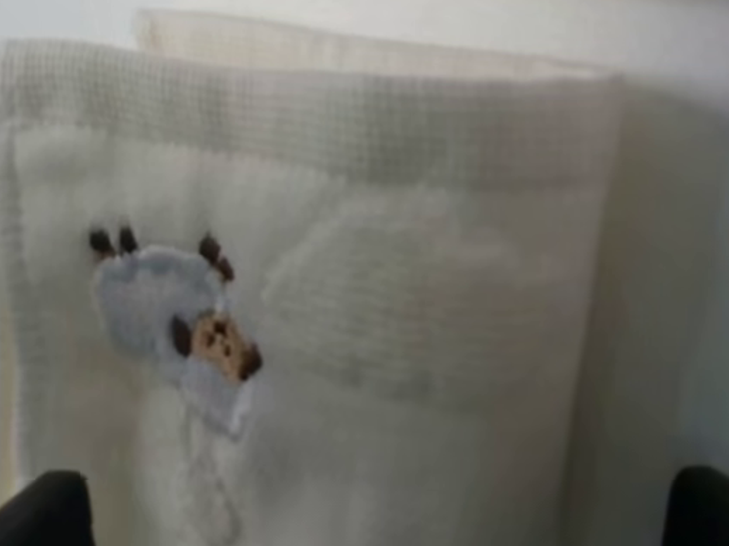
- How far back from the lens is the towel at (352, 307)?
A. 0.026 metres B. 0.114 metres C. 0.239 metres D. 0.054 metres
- B
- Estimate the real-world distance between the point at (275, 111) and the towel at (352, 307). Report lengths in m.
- 0.029 metres.
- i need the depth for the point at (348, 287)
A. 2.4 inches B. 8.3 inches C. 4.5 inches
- C
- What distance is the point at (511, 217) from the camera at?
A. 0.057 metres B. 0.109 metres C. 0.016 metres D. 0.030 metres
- B
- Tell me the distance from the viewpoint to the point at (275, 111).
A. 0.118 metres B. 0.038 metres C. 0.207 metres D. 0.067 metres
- A
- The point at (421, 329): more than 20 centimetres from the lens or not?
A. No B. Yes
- A
